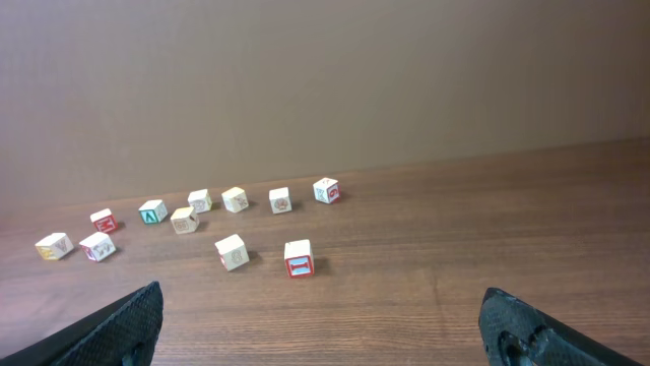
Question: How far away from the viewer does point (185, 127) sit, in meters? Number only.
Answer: 0.620

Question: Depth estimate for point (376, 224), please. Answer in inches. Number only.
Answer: 18.0

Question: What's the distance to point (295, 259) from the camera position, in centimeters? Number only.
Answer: 37.5

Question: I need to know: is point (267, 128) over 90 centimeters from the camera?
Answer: no

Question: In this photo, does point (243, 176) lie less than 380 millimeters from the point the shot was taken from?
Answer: no

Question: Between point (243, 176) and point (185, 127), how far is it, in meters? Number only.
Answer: 0.141

